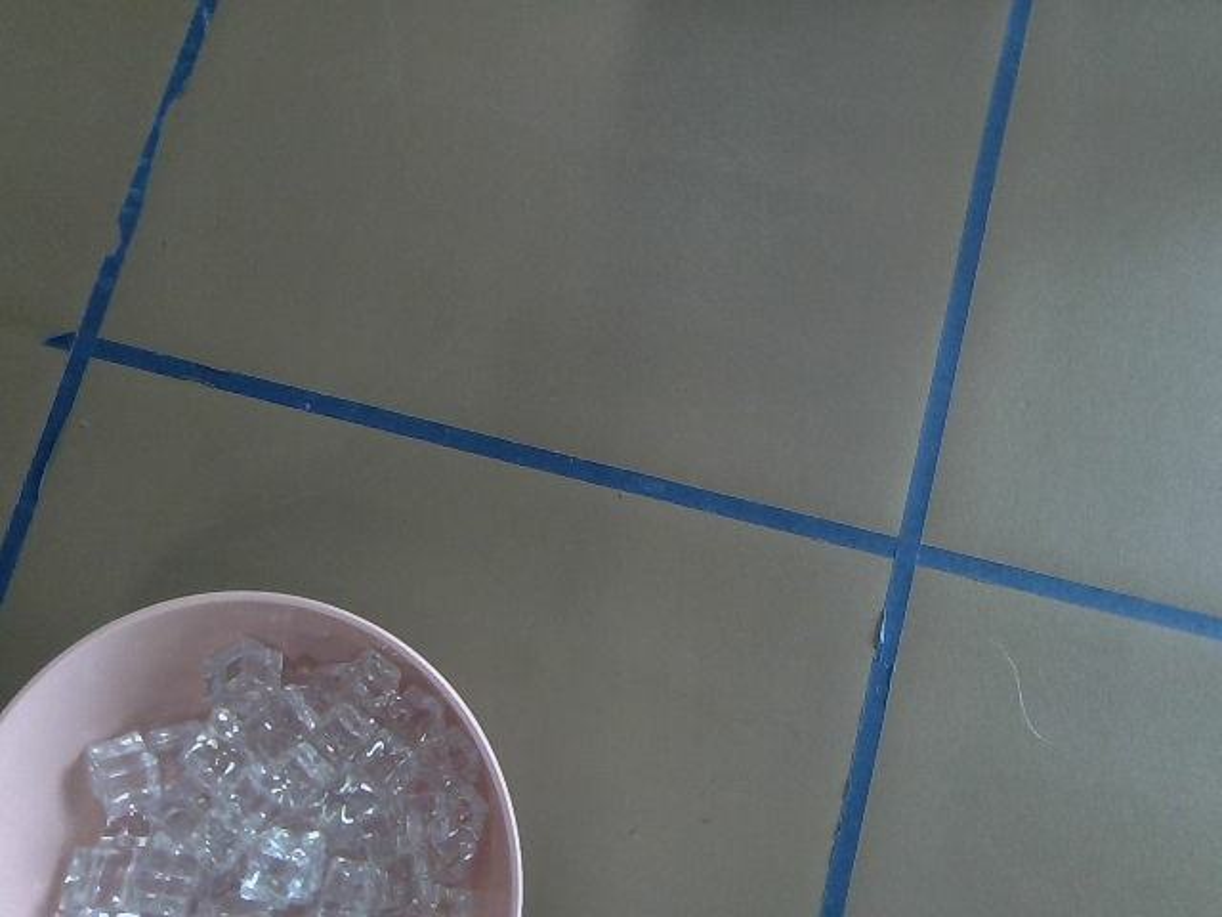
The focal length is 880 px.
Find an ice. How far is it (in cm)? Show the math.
Pixel: (125, 774)
Endpoints: (113, 740), (136, 811)
Span in the image = √((136 - 113)² + (811 - 740)²) = 75 px
True span ≈ 3.0 cm
Depth = focal length × true span / span in the image = 880 × 3.0 / 75 = 35.2 cm
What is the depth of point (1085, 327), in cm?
42.3
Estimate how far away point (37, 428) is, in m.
0.417
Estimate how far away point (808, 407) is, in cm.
41.8
